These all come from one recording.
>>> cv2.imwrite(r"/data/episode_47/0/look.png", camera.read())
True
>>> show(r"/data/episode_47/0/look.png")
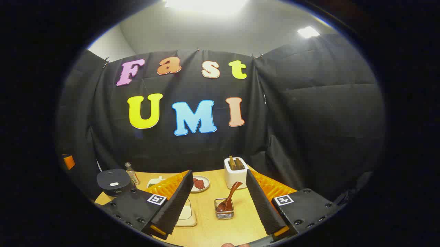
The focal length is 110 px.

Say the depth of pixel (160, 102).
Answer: 78.3 cm
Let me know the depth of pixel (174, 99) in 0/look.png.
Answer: 83.2 cm
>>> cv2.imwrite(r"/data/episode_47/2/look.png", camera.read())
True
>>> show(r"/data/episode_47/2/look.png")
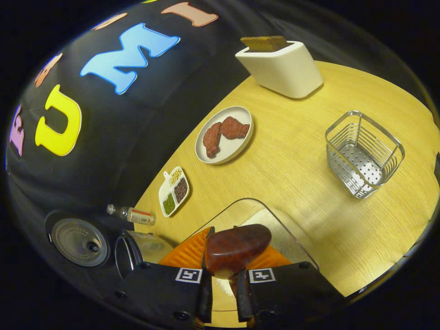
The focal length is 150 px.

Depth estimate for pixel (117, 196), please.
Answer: 60.7 cm
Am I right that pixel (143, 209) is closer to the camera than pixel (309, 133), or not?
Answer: no
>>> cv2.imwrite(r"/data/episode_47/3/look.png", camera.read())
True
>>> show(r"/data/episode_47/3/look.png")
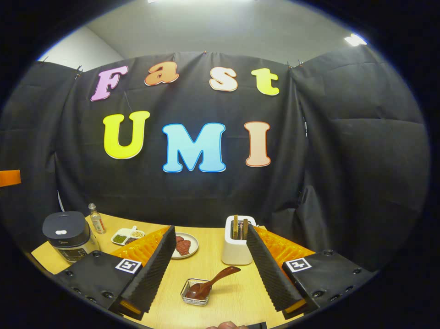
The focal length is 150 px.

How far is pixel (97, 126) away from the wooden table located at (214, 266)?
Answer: 108.7 cm
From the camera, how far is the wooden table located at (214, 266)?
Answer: 42.7 cm
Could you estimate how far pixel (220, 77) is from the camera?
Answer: 81.6 cm
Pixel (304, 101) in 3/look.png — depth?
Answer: 87.6 cm
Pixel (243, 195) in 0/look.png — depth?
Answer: 48.1 cm
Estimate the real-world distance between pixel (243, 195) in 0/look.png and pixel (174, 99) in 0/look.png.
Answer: 91.8 cm
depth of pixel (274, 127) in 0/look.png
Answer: 100.4 cm
